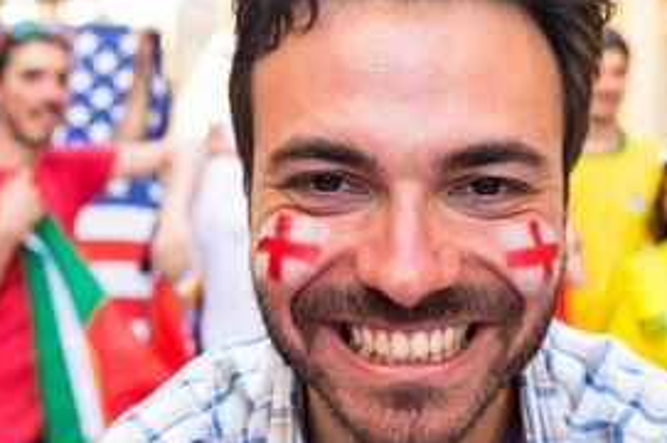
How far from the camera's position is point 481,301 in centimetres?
140

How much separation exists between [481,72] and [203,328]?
122 inches

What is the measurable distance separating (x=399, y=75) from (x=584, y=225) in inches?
108

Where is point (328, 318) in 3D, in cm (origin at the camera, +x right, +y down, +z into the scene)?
(-1, 13, 144)

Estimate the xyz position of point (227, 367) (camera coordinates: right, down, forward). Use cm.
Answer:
(-16, 23, 171)

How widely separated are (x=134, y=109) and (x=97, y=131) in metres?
0.41

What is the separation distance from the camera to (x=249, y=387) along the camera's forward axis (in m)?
1.66

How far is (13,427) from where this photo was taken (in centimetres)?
321

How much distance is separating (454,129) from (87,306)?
2.08 meters

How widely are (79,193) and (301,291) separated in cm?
242

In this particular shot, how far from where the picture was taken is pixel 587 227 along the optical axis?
3.98m

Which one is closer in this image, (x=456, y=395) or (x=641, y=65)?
(x=456, y=395)

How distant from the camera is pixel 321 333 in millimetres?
1453

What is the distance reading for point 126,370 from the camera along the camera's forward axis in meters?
3.05

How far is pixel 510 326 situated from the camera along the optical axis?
56.4 inches

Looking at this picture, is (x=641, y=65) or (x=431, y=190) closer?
(x=431, y=190)

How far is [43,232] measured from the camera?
3284mm

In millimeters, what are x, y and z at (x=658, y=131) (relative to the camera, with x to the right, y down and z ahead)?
(4409, -1224, 14708)

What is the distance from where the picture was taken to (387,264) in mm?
1347

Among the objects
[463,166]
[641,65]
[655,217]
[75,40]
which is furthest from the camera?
[641,65]

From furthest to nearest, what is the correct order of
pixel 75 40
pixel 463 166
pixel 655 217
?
pixel 75 40
pixel 655 217
pixel 463 166

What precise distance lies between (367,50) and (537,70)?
0.24 meters

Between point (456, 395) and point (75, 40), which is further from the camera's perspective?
point (75, 40)
